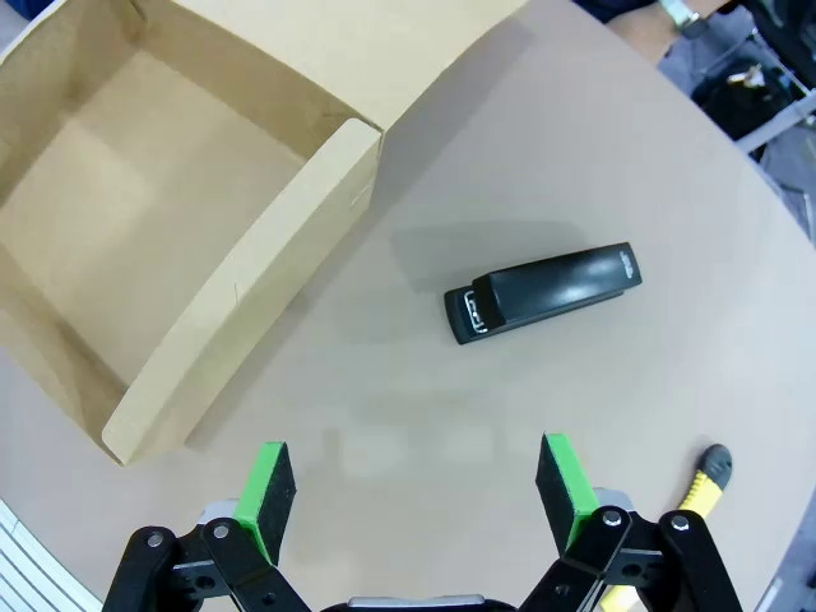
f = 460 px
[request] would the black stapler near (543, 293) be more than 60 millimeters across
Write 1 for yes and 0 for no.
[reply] 0
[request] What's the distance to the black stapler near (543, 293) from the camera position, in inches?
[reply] Roughly 9.0 inches.
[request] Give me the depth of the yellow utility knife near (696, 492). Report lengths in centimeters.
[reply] Roughly 26.7 centimeters.
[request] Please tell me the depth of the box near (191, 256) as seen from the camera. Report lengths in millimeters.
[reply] Roughly 253 millimeters.
